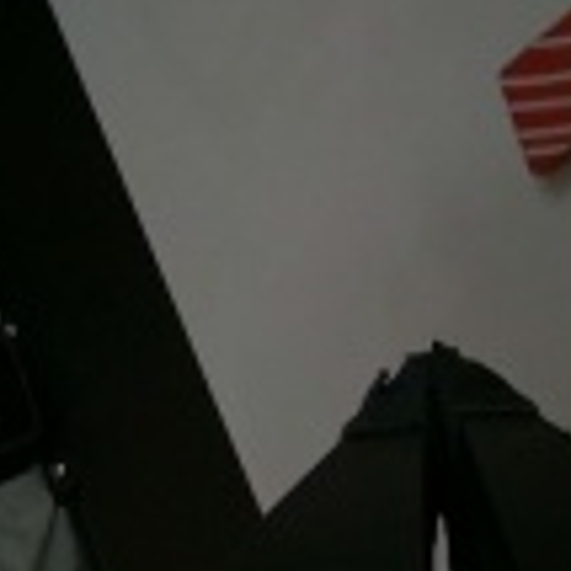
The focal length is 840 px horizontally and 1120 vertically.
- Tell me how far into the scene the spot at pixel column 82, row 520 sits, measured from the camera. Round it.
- Its depth is about 39cm.
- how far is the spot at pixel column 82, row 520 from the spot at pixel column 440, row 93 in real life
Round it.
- 23cm
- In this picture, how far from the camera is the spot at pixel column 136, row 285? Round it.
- Roughly 36cm.
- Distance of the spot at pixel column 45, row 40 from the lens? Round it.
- Maybe 40cm.
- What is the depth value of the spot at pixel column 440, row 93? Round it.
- Maybe 26cm.
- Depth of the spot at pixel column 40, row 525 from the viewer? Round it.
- 48cm or so.
